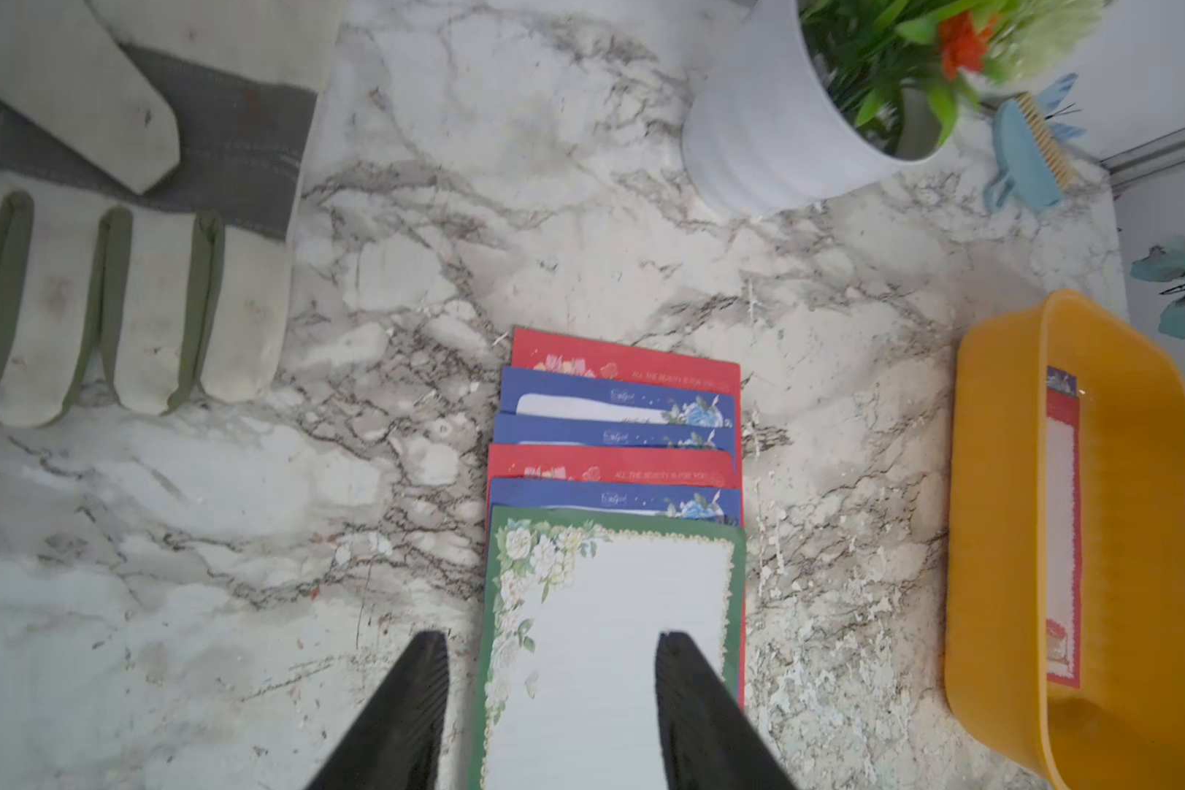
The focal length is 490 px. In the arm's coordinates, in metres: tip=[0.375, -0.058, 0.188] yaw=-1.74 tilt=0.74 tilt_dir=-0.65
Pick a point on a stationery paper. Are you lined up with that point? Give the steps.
Stationery paper: at (689, 502)
Going straight down, the gripper lands at: (417, 534)
Offset right in the image: about 0.166 m
Offset up in the image: about 0.011 m
Image right, in the arm's axes = (cos(yaw), sin(yaw)) = (cos(-1.74), sin(-1.74)) = (-0.168, -0.986)
Image up, in the arm's axes = (-sin(yaw), cos(yaw)) = (0.986, -0.168)
Move = offset right * image right + offset up * image up = 0.166 * (-0.168, -0.986) + 0.011 * (0.986, -0.168) = (-0.017, -0.166) m
New position = tip + move = (0.375, -0.058) + (-0.017, -0.166) = (0.358, -0.224) m
Length of the move = sqrt((-0.017)^2 + (-0.166)^2) = 0.167 m
Lined up (within 0.02 m)? 0.167 >= 0.02, so no
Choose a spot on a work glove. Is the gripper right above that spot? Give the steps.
Work glove: at (90, 220)
Going straight down, the gripper lands at: (417, 534)
Offset right in the image: about -0.143 m
Offset up in the image: about 0.131 m
Image right, in the arm's axes = (cos(yaw), sin(yaw)) = (cos(-1.74), sin(-1.74)) = (-0.168, -0.986)
Image up, in the arm's axes = (-sin(yaw), cos(yaw)) = (0.986, -0.168)
Move = offset right * image right + offset up * image up = -0.143 * (-0.168, -0.986) + 0.131 * (0.986, -0.168) = (0.153, 0.119) m
New position = tip + move = (0.375, -0.058) + (0.153, 0.119) = (0.528, 0.061) m
Length of the move = sqrt(0.153^2 + 0.119^2) = 0.194 m
Lined up (within 0.02 m)? 0.194 >= 0.02, so no
